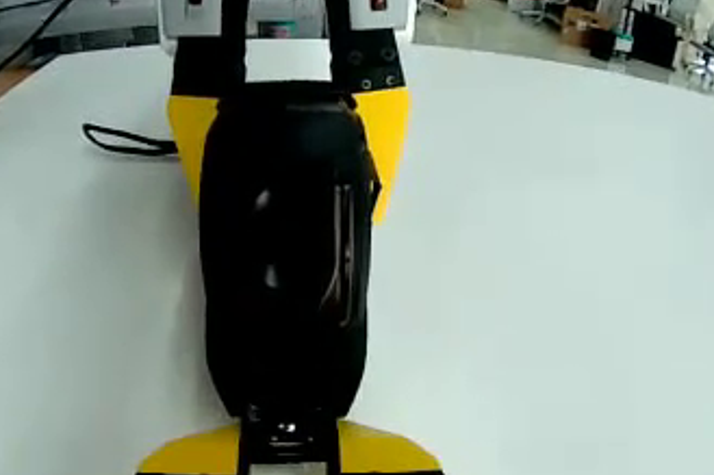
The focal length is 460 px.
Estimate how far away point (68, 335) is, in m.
0.159
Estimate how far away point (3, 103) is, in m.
0.374
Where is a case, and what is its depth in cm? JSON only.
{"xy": [289, 228], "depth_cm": 10.4}
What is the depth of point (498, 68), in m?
0.438
